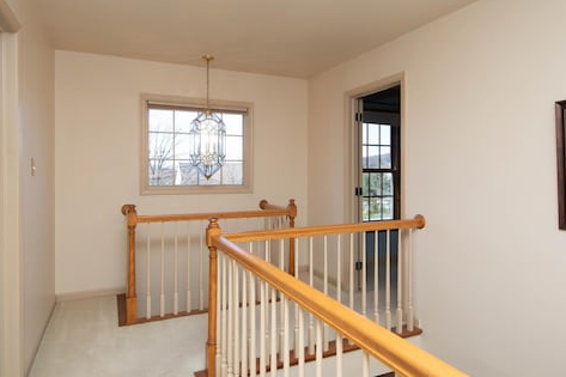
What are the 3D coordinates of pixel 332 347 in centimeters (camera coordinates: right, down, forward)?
(35, 113, 254)

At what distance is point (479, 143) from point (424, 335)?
5.21ft

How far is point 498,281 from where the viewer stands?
242cm

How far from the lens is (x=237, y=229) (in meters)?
4.15

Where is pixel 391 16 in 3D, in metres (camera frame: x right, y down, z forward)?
(0.84, -1.34, 2.74)

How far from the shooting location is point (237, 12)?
8.69 ft

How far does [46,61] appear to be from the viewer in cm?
292

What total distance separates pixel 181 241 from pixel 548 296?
3168 mm

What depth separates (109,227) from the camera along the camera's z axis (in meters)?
3.59

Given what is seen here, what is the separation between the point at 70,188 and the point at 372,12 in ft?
10.4

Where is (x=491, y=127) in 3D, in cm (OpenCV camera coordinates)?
(142, -42, 245)

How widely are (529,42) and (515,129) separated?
0.54 metres

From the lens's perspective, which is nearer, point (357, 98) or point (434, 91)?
point (434, 91)

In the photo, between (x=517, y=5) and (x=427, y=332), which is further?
(x=427, y=332)

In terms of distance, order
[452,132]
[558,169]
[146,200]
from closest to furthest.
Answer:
[558,169] → [452,132] → [146,200]

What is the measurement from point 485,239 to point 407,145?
3.28 feet

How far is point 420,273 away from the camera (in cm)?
297

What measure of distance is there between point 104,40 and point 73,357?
2584 millimetres

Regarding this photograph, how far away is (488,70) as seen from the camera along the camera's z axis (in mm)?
2453

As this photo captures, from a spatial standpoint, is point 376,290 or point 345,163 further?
point 345,163

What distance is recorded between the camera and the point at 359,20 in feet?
9.25

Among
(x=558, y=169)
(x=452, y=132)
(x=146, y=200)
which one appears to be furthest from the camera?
(x=146, y=200)

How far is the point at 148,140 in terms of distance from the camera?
149 inches
